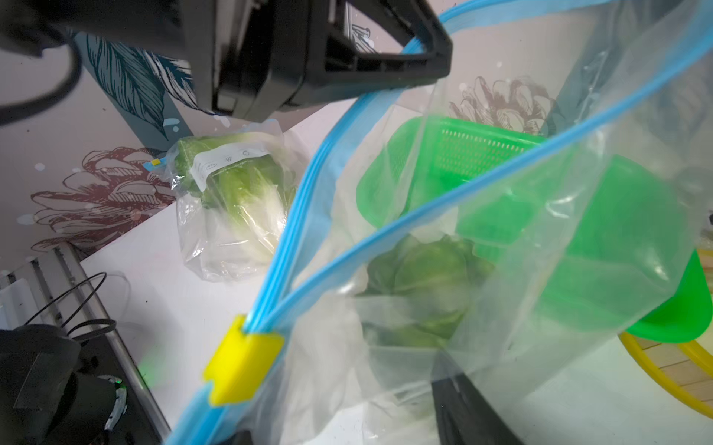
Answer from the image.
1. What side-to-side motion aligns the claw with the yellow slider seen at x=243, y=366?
2.9 centimetres to the left
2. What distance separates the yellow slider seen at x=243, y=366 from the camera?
6.3 centimetres
